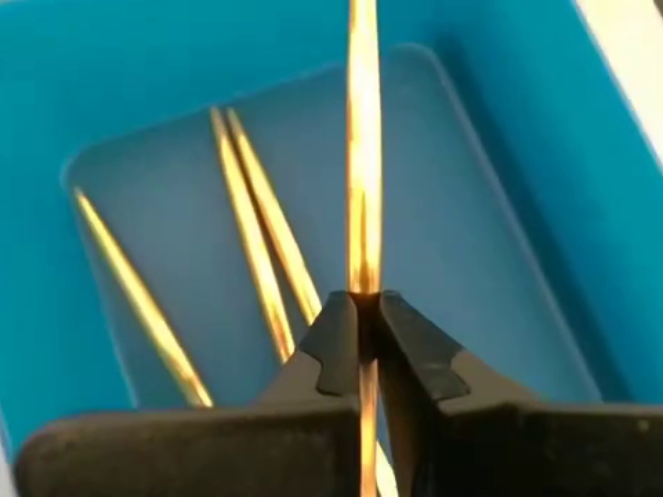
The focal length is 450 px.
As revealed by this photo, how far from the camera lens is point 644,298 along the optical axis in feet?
0.504

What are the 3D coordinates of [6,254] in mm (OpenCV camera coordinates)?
(-91, 2, 121)

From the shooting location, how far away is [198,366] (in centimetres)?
15.9

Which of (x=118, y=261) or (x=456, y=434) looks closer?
(x=456, y=434)

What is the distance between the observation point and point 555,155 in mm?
161

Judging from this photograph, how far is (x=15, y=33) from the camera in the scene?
4.63 inches

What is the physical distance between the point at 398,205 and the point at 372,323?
0.311 feet

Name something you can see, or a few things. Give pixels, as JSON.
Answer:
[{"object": "wood-brown utensil", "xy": [362, 152]}]

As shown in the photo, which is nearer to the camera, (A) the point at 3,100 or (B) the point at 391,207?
(A) the point at 3,100

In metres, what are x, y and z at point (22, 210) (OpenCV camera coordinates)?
(-0.096, -0.012, 0.134)

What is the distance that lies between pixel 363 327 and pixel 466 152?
12.2 centimetres

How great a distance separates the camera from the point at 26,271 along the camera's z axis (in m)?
0.127

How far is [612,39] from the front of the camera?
0.208 meters

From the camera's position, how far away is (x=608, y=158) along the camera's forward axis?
14.6 cm

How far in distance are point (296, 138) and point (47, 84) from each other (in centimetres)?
8.7

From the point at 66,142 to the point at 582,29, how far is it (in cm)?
17.7

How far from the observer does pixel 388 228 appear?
176 millimetres

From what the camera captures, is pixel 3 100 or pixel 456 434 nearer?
pixel 456 434
